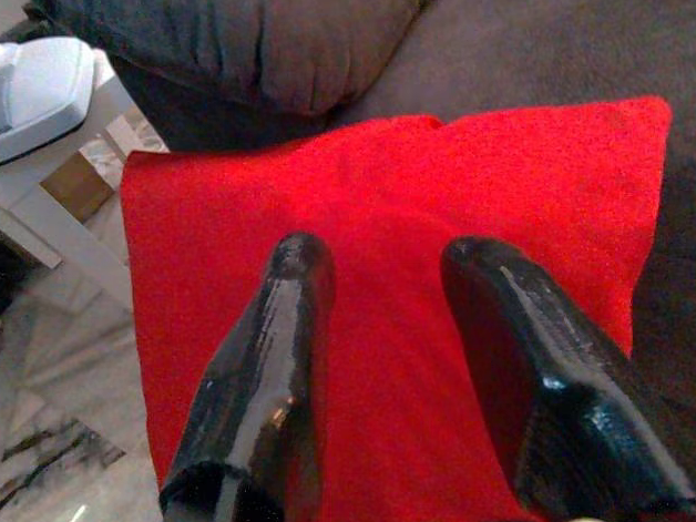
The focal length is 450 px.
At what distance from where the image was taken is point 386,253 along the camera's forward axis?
0.210 m

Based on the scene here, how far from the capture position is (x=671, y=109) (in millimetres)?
226

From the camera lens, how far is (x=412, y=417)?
0.214 metres

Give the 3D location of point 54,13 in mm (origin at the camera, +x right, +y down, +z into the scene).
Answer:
(-199, -168, 299)

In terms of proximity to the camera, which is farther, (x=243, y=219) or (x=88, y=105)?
(x=88, y=105)

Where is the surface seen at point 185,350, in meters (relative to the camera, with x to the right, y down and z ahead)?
(-0.109, 0.060, 0.298)

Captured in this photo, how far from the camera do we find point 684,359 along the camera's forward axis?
0.247 meters

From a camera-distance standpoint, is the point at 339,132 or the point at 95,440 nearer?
the point at 339,132

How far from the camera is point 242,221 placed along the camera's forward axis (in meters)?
0.261

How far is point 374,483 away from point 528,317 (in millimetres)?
197

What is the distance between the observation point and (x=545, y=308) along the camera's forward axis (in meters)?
0.066

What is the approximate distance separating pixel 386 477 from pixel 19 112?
0.558 meters

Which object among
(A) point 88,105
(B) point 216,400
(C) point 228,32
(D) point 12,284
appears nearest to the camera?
(B) point 216,400

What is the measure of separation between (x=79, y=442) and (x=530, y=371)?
2.727 ft

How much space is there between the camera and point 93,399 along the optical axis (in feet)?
2.469

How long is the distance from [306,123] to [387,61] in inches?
2.85

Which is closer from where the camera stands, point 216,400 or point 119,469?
point 216,400

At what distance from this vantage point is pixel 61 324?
864mm

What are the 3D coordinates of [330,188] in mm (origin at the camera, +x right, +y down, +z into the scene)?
(-9, -38, 236)

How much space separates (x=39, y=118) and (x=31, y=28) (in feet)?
1.020

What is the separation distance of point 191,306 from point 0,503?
2.125 ft

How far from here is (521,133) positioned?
0.207 meters

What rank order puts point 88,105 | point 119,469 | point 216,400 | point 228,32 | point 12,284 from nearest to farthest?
point 216,400, point 228,32, point 88,105, point 119,469, point 12,284
